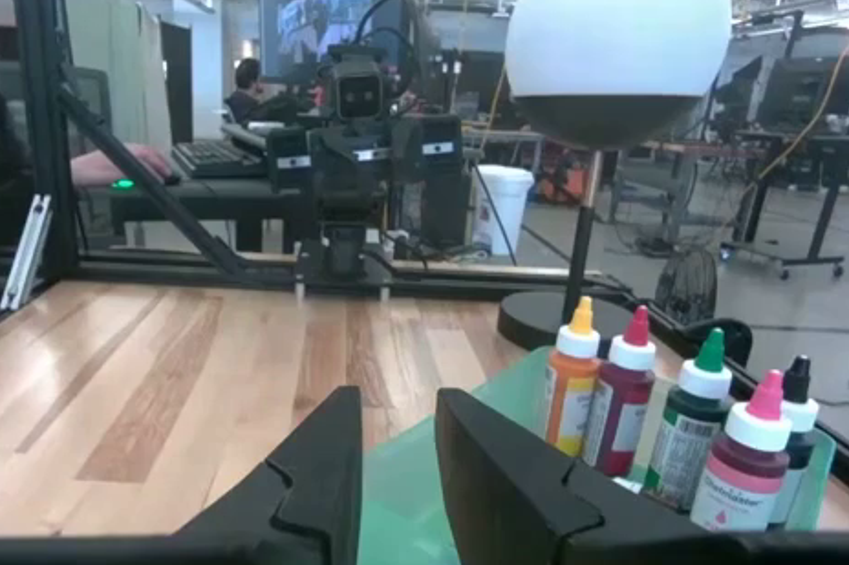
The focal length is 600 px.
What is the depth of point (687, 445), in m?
0.365
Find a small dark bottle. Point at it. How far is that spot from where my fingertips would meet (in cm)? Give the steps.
Where the fingertips would meet: pixel (400, 409), depth: about 10.9 cm
Small dark bottle: pixel (802, 410), depth: about 31.7 cm
Ahead = object depth - fingertip depth = 31.7 - 10.9 = 20.8 cm
Right of the fingertips: about 23.7 cm
Down from the fingertips: about 3.7 cm
Straight-line distance = sqrt(ahead^2 + right^2 + down^2) = sqrt(20.8^2 + 23.7^2 + 3.7^2) = 31.7 cm
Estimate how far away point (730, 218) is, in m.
4.454
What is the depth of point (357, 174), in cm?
57.3
